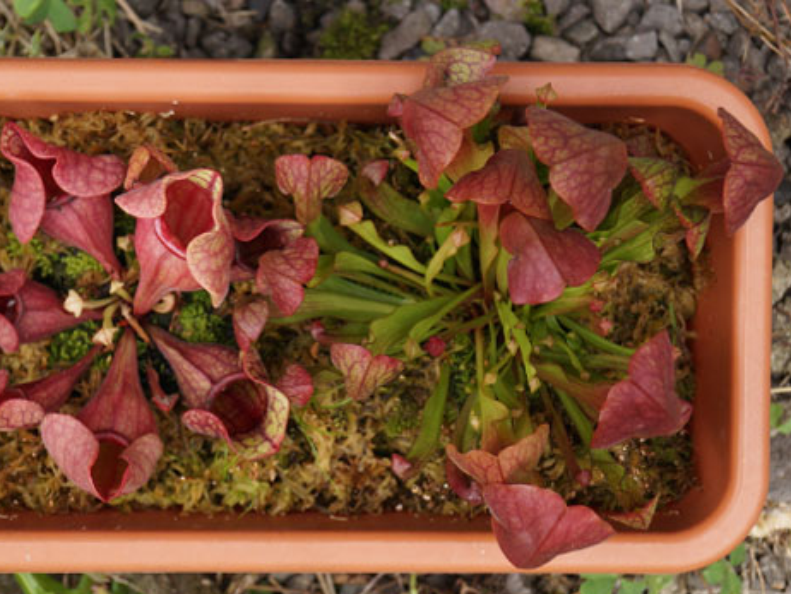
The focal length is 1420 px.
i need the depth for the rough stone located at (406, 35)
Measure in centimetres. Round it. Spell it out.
seventy centimetres

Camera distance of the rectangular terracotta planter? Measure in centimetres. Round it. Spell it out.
fifty-nine centimetres

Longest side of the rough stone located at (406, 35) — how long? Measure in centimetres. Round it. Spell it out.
four centimetres

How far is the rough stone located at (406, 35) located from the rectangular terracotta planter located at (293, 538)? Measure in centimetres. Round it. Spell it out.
twenty-seven centimetres

